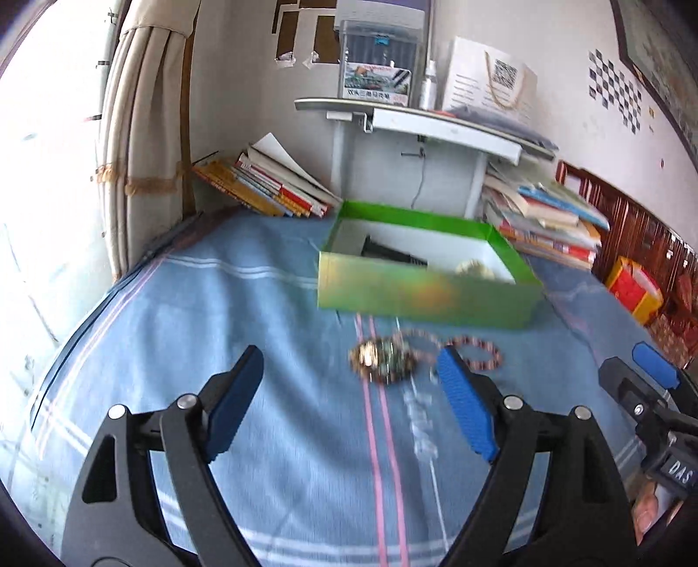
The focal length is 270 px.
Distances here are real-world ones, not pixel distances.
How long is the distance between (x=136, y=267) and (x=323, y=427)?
0.38 metres

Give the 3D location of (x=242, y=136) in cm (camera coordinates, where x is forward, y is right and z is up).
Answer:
(56.9, -26.6, 35.1)

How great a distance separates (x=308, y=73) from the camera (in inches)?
19.59

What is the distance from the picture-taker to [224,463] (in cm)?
14.9

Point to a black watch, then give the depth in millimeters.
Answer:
(393, 253), 409 millimeters

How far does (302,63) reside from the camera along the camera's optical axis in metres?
0.48

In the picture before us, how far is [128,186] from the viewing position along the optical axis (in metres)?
0.27

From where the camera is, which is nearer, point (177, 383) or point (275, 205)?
point (177, 383)

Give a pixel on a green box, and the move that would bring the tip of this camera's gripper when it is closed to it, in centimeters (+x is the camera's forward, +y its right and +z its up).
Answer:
[425,297], offset (15.9, 8.6, 1.2)

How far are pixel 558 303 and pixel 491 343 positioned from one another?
0.712 feet

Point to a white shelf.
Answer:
(419, 120)

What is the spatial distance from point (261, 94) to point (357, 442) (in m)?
0.70

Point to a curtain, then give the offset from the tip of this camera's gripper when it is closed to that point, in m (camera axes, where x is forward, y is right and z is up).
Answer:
[144,144], offset (0.140, -0.296, 0.227)

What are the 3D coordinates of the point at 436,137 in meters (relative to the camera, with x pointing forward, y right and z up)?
(0.336, 0.128, 0.202)

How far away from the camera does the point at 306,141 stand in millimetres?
591

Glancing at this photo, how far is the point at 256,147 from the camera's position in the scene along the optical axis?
445 millimetres

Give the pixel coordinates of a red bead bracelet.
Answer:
(478, 353)

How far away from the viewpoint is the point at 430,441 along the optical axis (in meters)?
0.18

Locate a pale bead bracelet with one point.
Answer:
(473,266)

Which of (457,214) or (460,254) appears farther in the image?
(457,214)

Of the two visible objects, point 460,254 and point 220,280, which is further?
point 460,254

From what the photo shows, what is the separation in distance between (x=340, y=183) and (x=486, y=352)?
1.559 ft

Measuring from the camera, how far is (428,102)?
43.4 cm
